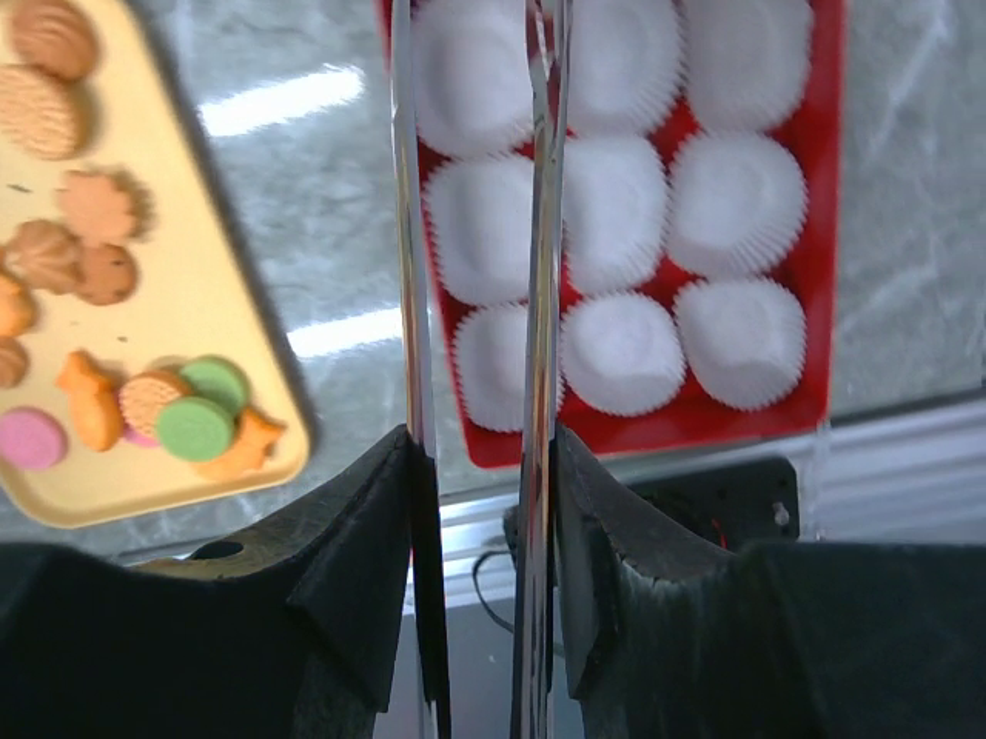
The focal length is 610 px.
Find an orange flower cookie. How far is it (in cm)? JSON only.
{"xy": [97, 207], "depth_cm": 33.7}
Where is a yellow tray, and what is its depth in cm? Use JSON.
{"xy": [190, 308], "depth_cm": 37.3}
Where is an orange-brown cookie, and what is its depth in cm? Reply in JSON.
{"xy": [42, 119], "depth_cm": 31.7}
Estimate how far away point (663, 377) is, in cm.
36.2
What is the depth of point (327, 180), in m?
0.34
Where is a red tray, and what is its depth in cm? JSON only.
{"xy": [694, 419], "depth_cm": 36.1}
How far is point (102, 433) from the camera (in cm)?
37.6
